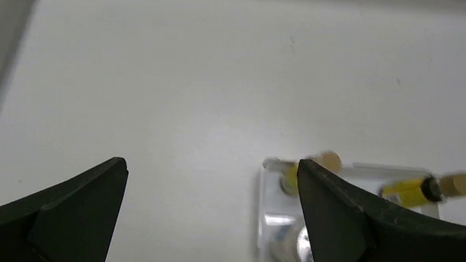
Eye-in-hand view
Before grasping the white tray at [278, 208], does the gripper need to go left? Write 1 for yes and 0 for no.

0

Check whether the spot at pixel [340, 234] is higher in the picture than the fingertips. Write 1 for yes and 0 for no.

0.

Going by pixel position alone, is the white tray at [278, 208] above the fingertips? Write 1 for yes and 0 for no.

0.

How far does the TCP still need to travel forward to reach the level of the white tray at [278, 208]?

129 millimetres along the approach axis.

